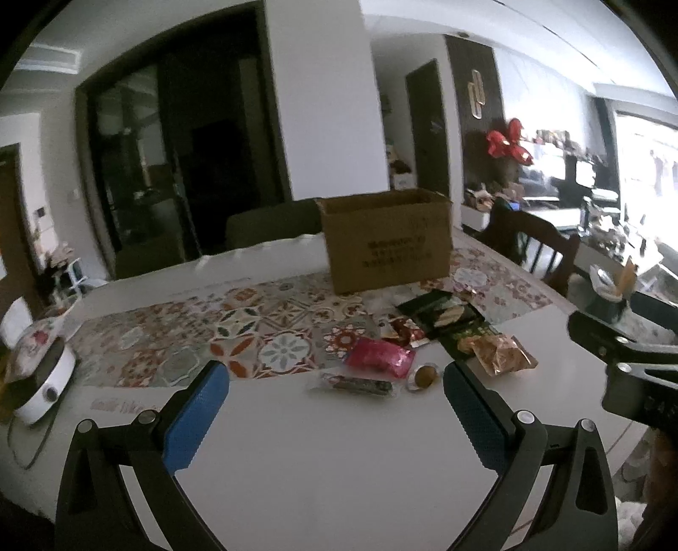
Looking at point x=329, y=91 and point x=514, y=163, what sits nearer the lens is point x=329, y=91.
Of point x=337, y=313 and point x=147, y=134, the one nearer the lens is point x=337, y=313.
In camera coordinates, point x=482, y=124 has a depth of 201 centimetres.
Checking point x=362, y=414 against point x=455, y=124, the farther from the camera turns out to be point x=455, y=124.
